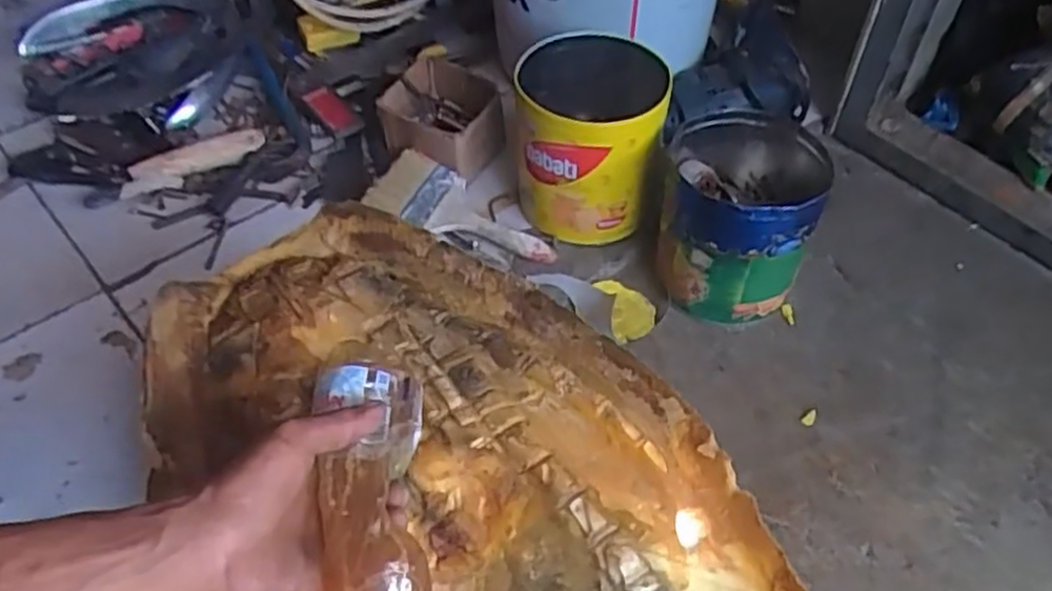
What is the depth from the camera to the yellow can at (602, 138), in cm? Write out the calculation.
Edge pixels: (588, 32), (588, 246)
True span parallel to the image plane ≈ 22.3 cm
Span in pixels = 246 − 32 = 214 px
Focal length ≈ 770 px
Distance = focal length × true span / span in pixels = 770 × 22.3 / 214 = 80.2 cm
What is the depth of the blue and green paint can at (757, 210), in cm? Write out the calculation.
Edge pixels: (742, 110), (742, 324)
True span parallel to the image plane ≈ 21.5 cm
Span in pixels = 324 − 110 = 214 px
Distance = focal length × true span / span in pixels = 770 × 21.5 / 214 = 77.4 cm
